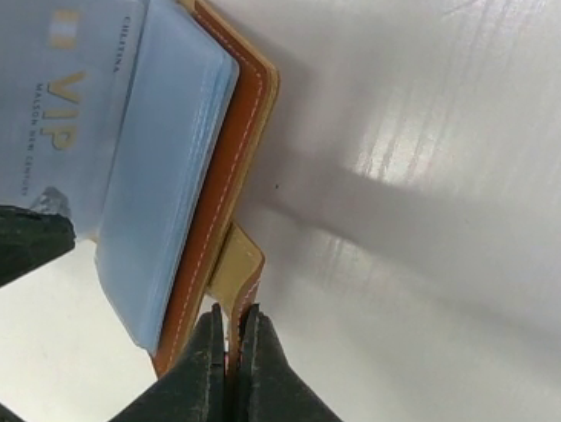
pixel (60, 197) camera depth: 7.5 inches
pixel (233, 246) distance from lens: 6.3 inches
distance camera to pixel (37, 355): 10.9 inches
measured depth of pixel (339, 283): 7.5 inches
